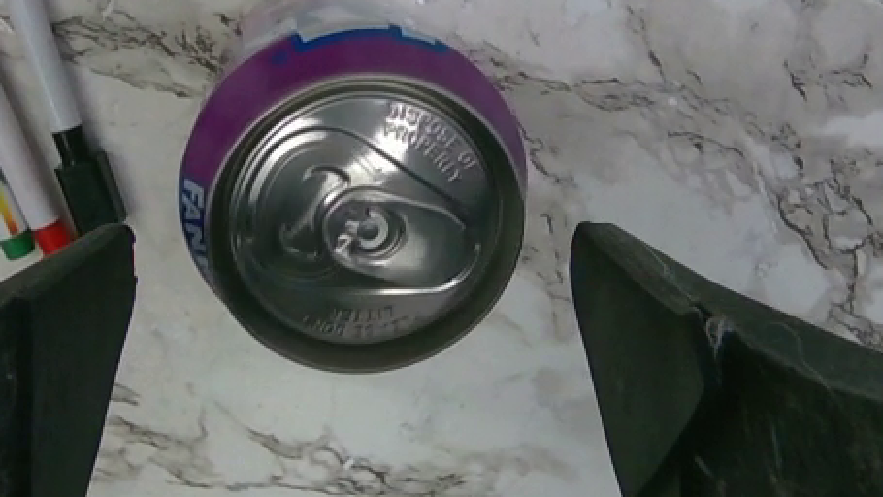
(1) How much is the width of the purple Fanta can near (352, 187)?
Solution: 0.061 m
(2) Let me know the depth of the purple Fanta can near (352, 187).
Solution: I'd say 0.126 m.
